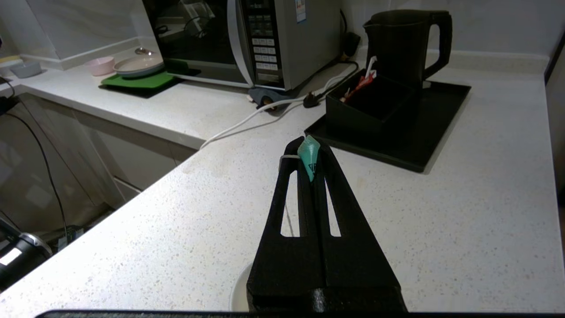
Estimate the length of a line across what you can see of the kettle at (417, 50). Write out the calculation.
Real span: about 18.4 cm
Edge pixels: (368, 50), (450, 50)
Span in the image = 450 - 368 = 82 px
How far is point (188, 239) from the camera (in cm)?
42.6
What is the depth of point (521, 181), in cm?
44.4
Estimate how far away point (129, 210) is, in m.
0.488
